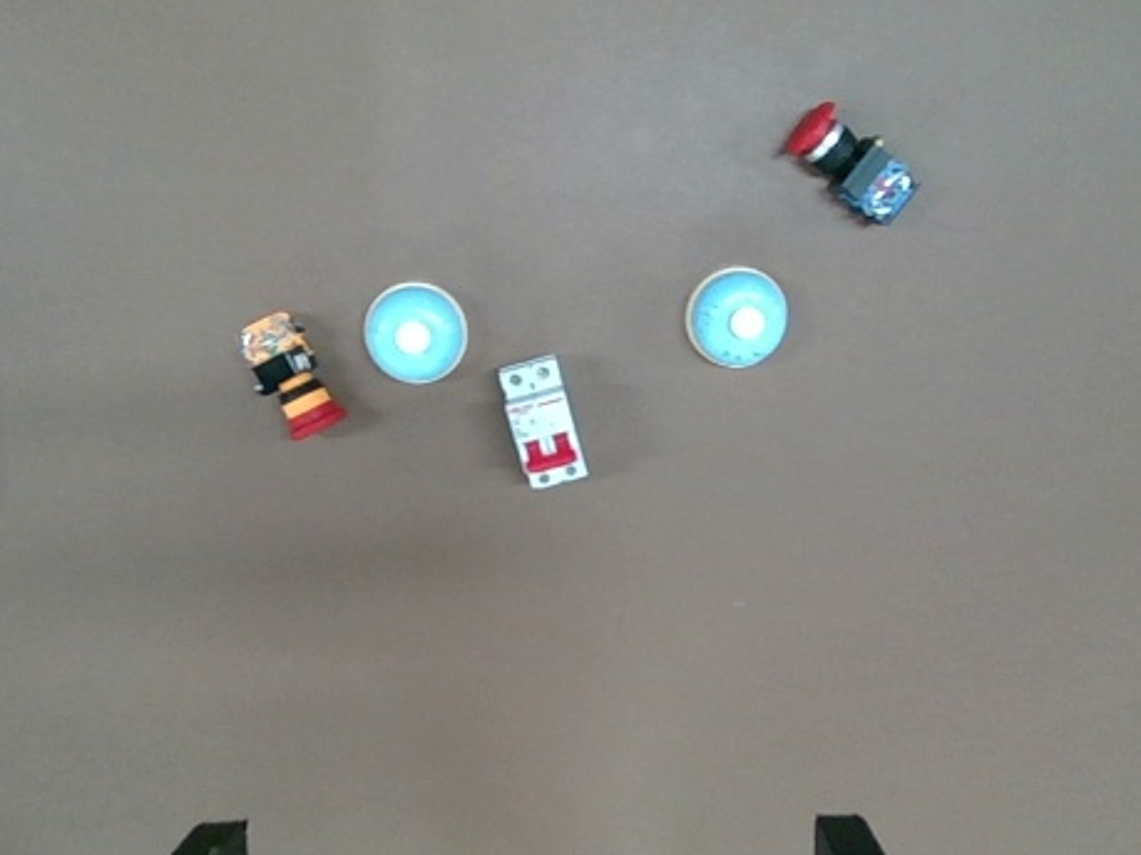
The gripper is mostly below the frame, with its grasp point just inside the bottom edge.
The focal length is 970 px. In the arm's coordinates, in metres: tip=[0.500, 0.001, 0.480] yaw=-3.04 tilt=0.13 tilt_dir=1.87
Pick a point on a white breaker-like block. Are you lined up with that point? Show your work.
White breaker-like block: at (548, 443)
Going straight down, the gripper lands at: (550, 415)
Gap right in the picture ≈ -0.002 m
Gap up in the picture ≈ -0.016 m
Picture right, in the arm's axes = (cos(yaw), sin(yaw)) = (cos(-3.04), sin(-3.04)) = (-0.995, -0.101)
Picture up, in the arm's axes = (-sin(yaw), cos(yaw)) = (0.101, -0.995)
Move = gap right × picture right + gap up × picture up = -0.002 × (-0.995, -0.101) + (-0.016) × (0.101, -0.995) = (0.000, 0.016) m
New position = tip + move = (0.500, 0.001) + (0.000, 0.016) = (0.500, 0.017) m
Length of the move = √(0.000² + 0.016²) = 0.016 m
Lined up (within 0.02 m)? 0.016 < 0.02, so yes
